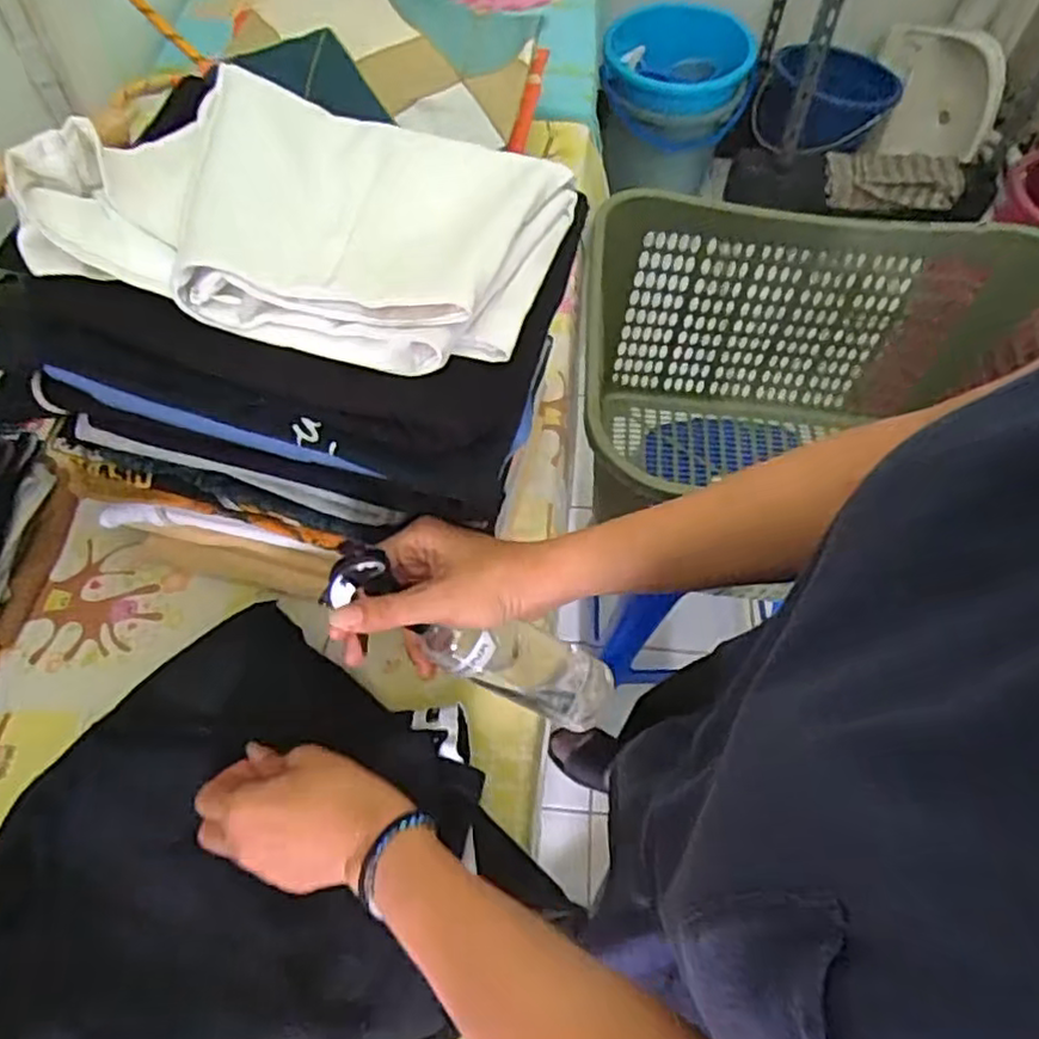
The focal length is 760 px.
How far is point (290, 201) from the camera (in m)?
0.393
